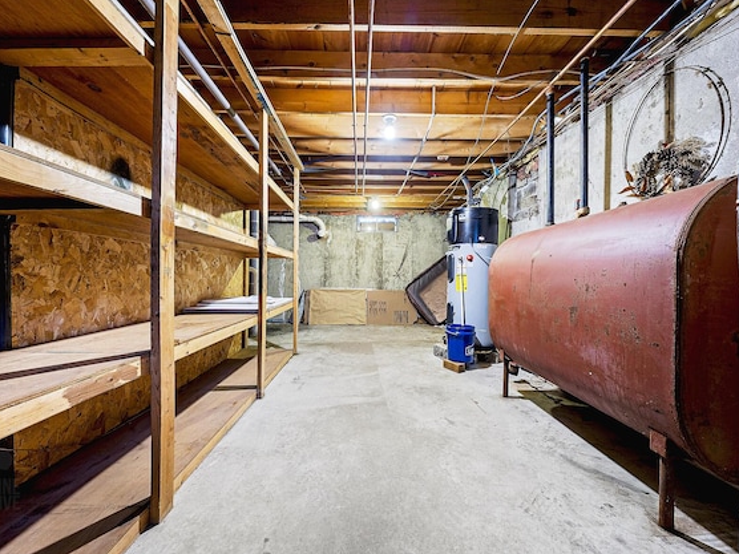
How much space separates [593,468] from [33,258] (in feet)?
8.18

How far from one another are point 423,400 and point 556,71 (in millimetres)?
2425

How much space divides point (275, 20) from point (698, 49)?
87.3 inches

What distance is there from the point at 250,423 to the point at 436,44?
264 centimetres

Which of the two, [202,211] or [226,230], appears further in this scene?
[202,211]

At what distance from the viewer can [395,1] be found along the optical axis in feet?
5.47

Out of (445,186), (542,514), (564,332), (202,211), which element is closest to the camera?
(542,514)

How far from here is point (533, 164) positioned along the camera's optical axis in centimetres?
314

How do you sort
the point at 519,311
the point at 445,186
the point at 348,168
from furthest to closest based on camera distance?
the point at 445,186, the point at 348,168, the point at 519,311

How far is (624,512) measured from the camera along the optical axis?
111cm

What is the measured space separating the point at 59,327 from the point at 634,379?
2.24 meters

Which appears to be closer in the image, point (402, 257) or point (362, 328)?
point (362, 328)

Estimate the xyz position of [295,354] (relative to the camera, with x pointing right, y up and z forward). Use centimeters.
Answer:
(-81, -83, 324)

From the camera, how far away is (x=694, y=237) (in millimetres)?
914

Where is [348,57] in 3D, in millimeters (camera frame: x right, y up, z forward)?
(-145, 1470, 2007)

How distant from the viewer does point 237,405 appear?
1787 millimetres

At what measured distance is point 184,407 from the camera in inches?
70.3

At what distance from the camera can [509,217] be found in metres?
3.61

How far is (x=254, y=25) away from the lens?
1661mm

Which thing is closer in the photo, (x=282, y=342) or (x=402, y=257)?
(x=282, y=342)

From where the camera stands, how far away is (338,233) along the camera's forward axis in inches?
234

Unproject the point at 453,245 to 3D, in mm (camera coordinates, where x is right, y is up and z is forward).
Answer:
(958, 368, 3498)

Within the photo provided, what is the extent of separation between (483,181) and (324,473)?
13.0 ft
